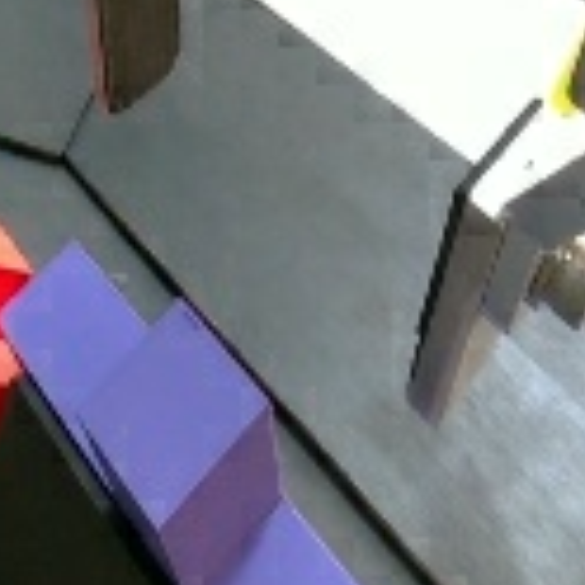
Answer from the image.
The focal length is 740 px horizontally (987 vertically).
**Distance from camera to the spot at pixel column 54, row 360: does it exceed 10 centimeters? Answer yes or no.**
Yes

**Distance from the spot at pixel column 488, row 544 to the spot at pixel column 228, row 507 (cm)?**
25.6

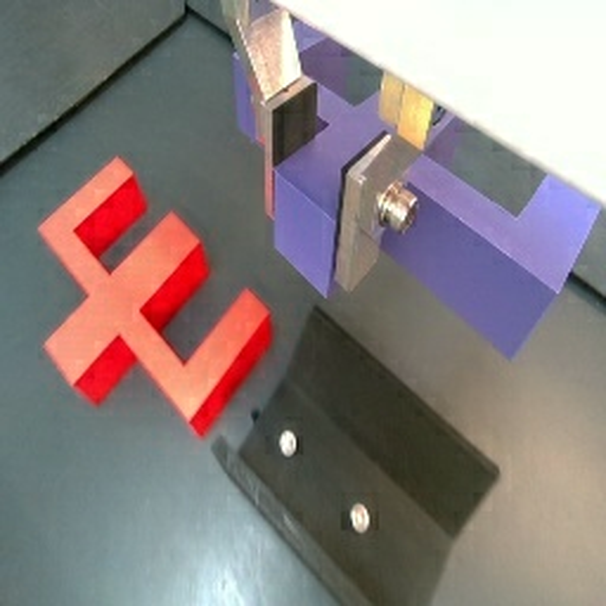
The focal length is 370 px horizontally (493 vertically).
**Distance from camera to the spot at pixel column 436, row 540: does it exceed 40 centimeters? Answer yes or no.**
No

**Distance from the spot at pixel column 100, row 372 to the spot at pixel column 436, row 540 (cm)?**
21.0

